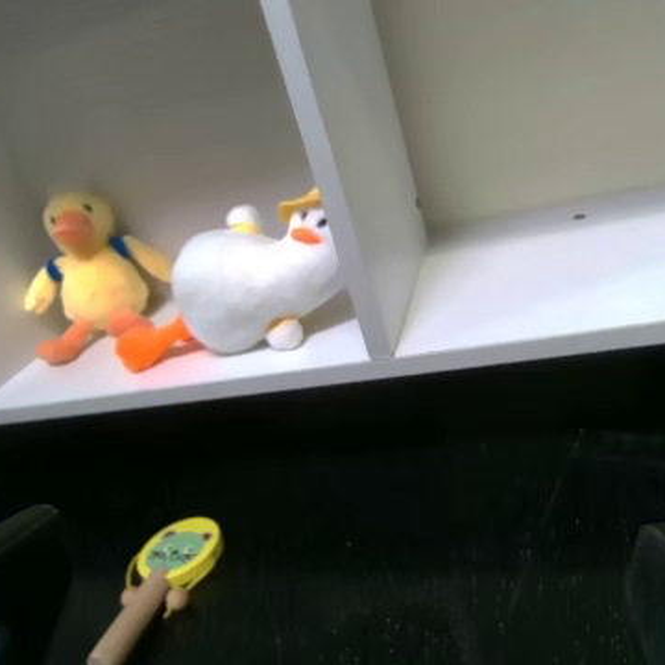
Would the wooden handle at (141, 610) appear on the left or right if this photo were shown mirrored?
Right.
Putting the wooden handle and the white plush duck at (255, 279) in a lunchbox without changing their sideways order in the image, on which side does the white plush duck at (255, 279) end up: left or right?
Right.
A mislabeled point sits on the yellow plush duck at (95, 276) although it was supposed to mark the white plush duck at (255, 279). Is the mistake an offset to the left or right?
Left.
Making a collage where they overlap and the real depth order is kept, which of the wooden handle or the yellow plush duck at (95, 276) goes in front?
The wooden handle.
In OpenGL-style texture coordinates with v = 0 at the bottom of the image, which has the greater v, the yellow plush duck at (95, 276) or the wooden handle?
The yellow plush duck.
